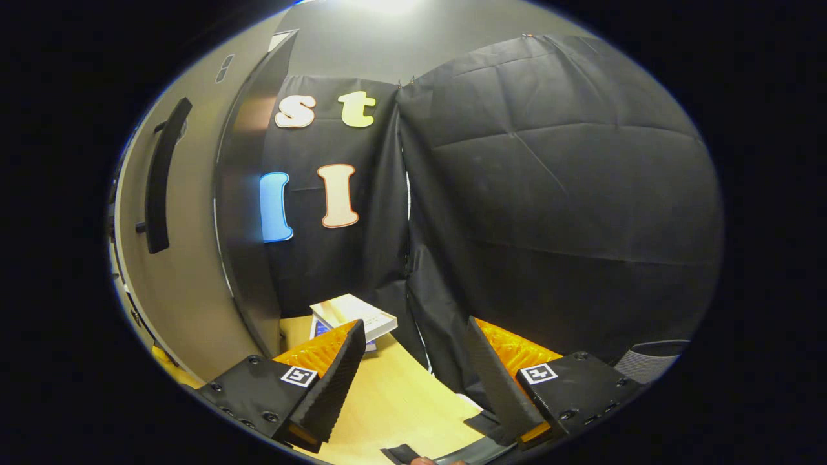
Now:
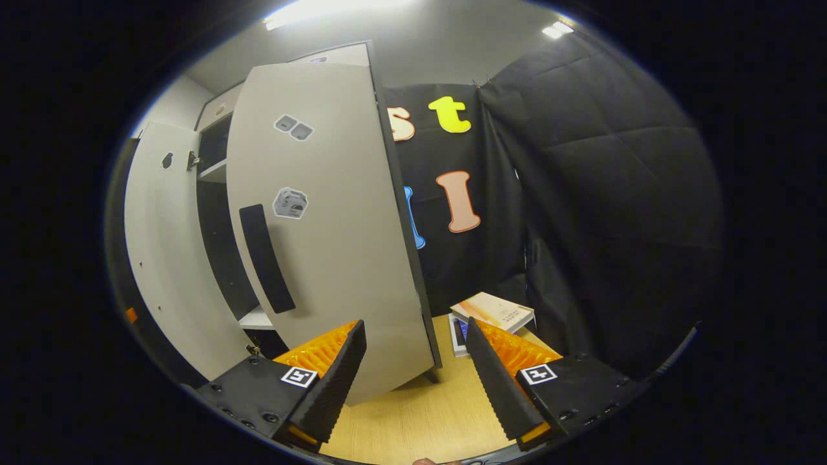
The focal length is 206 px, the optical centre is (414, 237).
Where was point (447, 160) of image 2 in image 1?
[336, 152]
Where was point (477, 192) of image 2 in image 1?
[360, 188]
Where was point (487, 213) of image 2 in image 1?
[369, 213]
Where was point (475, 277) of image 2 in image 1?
[348, 278]
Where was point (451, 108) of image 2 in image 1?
[361, 103]
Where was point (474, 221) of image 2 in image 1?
[351, 218]
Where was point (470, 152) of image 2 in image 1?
[364, 148]
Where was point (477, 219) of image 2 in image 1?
[354, 217]
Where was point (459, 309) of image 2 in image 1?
[318, 309]
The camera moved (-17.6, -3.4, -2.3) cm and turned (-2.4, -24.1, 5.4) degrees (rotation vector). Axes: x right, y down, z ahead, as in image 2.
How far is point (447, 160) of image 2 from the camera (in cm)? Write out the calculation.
Match in image 1: (336, 152)
Lens distortion: too large to triangulate
Depth by eye: about 82.4 cm
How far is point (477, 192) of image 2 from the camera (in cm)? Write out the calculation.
Match in image 1: (360, 188)
Lens distortion: too large to triangulate
Depth by eye: about 86.6 cm
